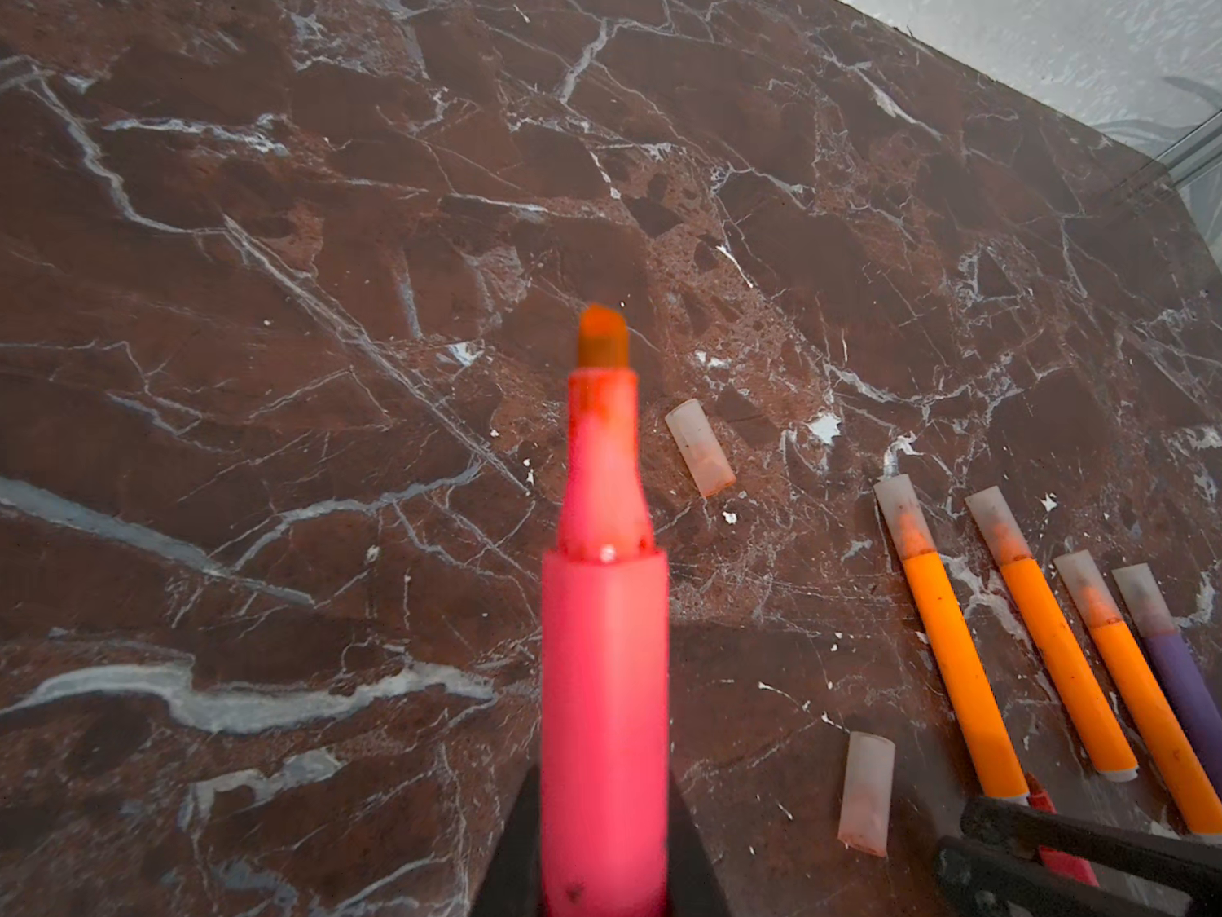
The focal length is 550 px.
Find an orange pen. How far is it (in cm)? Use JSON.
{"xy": [1153, 715], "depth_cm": 26.9}
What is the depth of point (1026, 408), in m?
0.338
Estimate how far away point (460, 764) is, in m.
0.165
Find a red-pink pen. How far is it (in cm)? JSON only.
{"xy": [604, 572], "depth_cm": 6.1}
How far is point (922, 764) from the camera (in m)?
0.224
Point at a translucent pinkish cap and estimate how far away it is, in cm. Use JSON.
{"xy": [995, 521], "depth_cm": 27.6}
